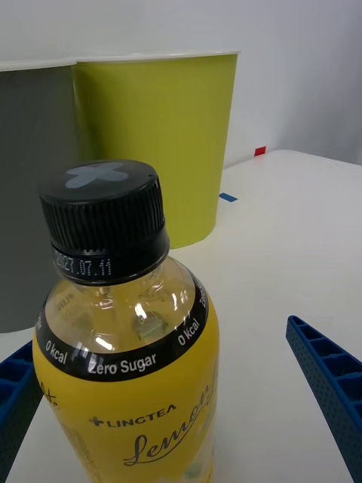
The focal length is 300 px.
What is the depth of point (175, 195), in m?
0.365
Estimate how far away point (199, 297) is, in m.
0.094
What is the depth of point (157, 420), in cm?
8.3
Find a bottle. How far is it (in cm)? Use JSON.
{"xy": [130, 356], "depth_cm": 7.7}
